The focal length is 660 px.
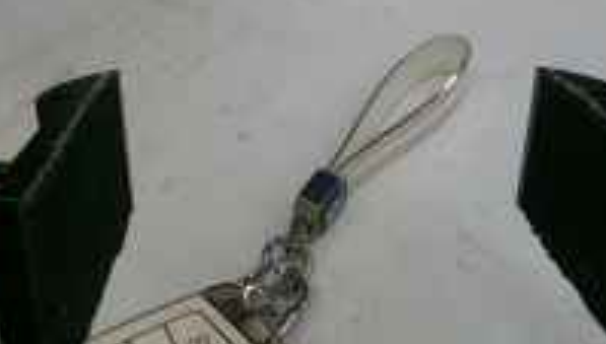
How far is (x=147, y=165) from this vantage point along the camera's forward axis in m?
0.232

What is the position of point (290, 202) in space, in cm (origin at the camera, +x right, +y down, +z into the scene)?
(-0.4, 1.0, 21.7)

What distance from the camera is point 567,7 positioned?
0.868 ft

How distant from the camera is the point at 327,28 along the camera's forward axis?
0.269 metres

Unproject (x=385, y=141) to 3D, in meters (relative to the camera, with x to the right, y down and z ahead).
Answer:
(0.026, -0.010, 0.214)

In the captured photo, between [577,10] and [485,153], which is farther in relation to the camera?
[577,10]

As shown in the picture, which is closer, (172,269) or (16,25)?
(172,269)

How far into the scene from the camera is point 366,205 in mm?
214

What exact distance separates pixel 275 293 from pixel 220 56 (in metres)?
0.114

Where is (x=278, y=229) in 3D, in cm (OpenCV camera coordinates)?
(-0.8, 1.8, 21.2)

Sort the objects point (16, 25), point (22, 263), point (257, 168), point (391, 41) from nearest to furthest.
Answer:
point (22, 263), point (257, 168), point (391, 41), point (16, 25)

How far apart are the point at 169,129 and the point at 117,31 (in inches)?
2.62

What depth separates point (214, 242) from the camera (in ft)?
0.689

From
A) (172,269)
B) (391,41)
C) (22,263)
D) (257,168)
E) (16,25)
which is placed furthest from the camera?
(16,25)

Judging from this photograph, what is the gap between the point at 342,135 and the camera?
0.766 feet

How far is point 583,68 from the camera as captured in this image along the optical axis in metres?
0.243

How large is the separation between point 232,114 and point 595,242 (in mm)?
168

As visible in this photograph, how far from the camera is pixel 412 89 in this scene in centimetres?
24.5

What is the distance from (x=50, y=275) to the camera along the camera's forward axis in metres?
0.080

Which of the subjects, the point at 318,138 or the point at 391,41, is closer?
the point at 318,138

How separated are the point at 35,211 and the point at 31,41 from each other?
232mm

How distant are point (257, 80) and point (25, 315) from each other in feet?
0.607

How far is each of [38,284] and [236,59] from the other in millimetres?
195
